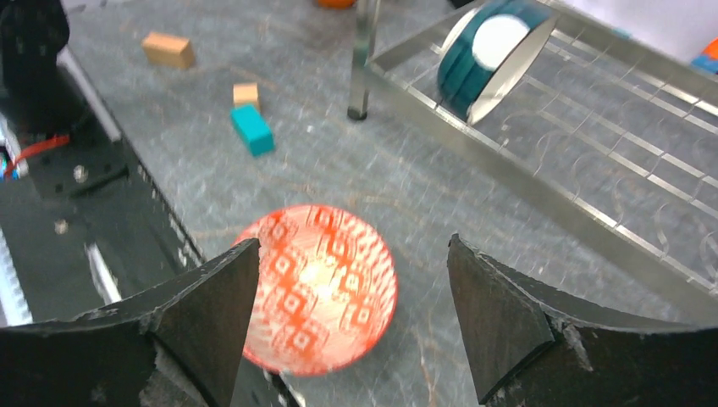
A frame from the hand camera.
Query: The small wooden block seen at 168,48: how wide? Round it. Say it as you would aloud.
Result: Four centimetres
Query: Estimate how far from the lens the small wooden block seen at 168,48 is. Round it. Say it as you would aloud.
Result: Forty-two centimetres
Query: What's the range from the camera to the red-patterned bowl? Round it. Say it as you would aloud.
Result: Twenty-eight centimetres
